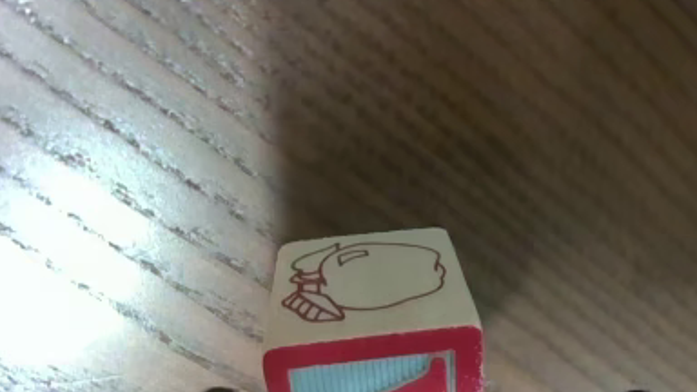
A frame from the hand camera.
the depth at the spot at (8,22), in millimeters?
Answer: 91 millimeters
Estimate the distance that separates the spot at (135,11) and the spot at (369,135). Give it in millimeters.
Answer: 39 millimeters
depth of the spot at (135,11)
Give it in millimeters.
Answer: 90 millimeters
